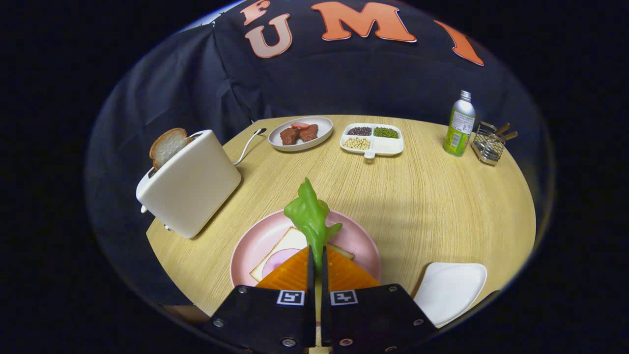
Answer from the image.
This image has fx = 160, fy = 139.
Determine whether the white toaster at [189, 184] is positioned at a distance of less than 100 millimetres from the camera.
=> No
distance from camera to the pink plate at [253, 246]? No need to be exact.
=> 21 centimetres
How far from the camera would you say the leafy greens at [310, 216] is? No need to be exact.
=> 15 centimetres
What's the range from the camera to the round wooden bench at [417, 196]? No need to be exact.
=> 24 centimetres
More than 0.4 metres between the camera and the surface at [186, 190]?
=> No
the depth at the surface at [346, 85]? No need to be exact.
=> 55 centimetres
